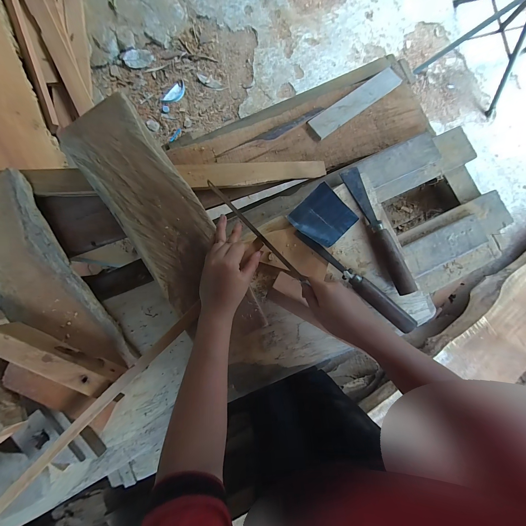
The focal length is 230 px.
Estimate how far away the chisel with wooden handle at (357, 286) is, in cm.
42.1
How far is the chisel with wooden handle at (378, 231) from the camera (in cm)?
43.5
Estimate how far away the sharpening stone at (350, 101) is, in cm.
53.9
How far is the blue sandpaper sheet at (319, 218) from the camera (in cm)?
43.2
